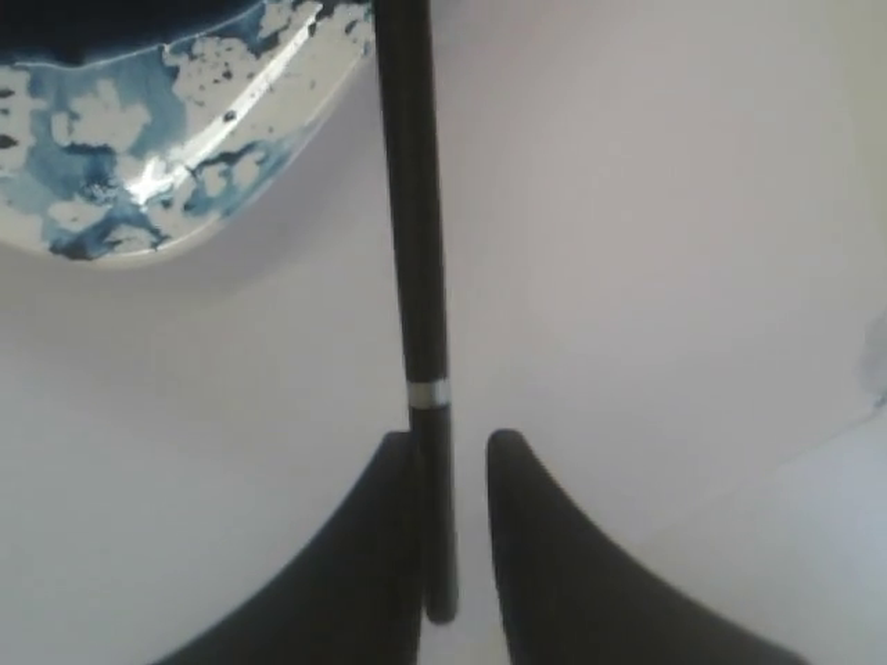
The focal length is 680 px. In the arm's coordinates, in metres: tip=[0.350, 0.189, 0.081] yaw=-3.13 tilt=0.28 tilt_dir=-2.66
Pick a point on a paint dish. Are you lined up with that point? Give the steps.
Paint dish: pixel (148, 121)
Going straight down, the gripper lands at: (377, 364)
Offset right in the image ≈ -0.052 m
Offset up in the image ≈ 0.063 m
Image right, in the arm's axes = (cos(yaw), sin(yaw)) = (cos(-3.13), sin(-3.13)) = (-1.000, -0.012)
Image up, in the arm's axes = (-sin(yaw), cos(yaw)) = (0.012, -1.000)
Move = offset right × image right + offset up × image up = -0.052 × (-1.000, -0.012) + 0.063 × (0.012, -1.000) = (0.053, -0.062) m
Goal = tip + move = (0.350, 0.189) + (0.053, -0.062) = (0.403, 0.127) m
Length of the move = √(0.053² + (-0.062)²) = 0.082 m
Lined up (within 0.02 m)? 0.082 ≥ 0.02, so no
